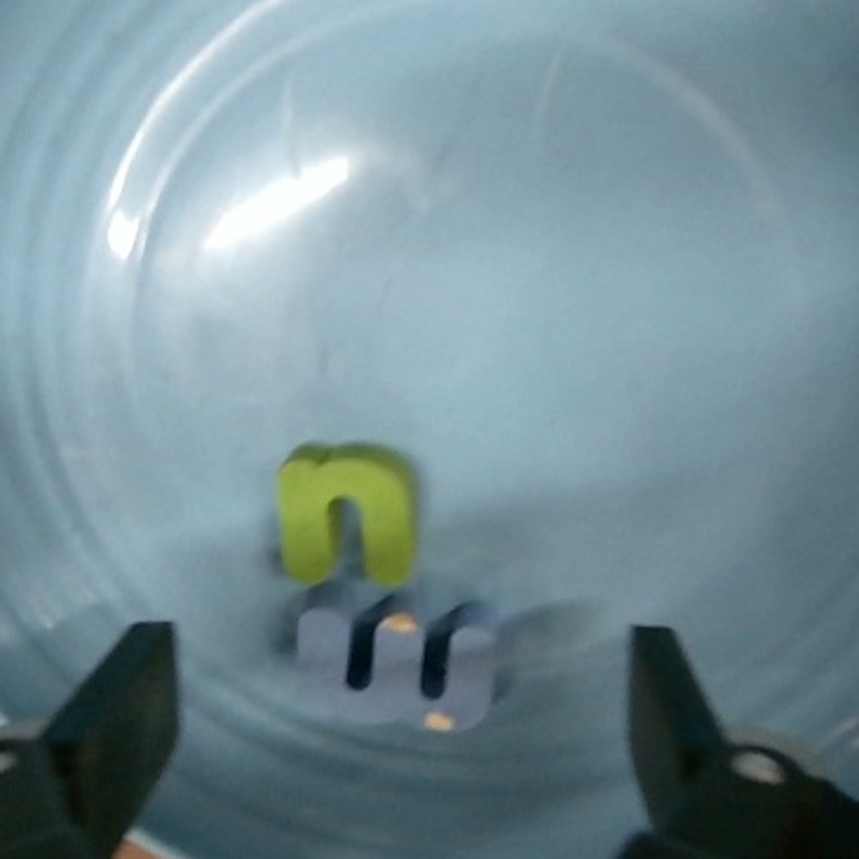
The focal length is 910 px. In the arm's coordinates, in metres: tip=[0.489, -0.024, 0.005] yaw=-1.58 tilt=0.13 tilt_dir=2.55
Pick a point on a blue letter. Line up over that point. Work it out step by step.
Blue letter: pixel (395, 651)
Where the gripper would land: (401, 686)
Offset right in the image ~ -0.001 m
Offset up in the image ~ 0.007 m
Image right, in the arm's axes = (cos(yaw), sin(yaw)) = (cos(-1.58), sin(-1.58)) = (-0.009, -1.000)
Image up, in the arm's axes = (-sin(yaw), cos(yaw)) = (1.000, -0.009)
Move = offset right * image right + offset up * image up = -0.001 * (-0.009, -1.000) + 0.007 * (1.000, -0.009) = (0.007, 0.001) m
New position = tip + move = (0.489, -0.024) + (0.007, 0.001) = (0.496, -0.023) m
Distance to move = sqrt(0.007**2 + 0.001**2) = 0.007 m
Lined up before the move (within 0.02 m)? 0.007 < 0.02, so yes
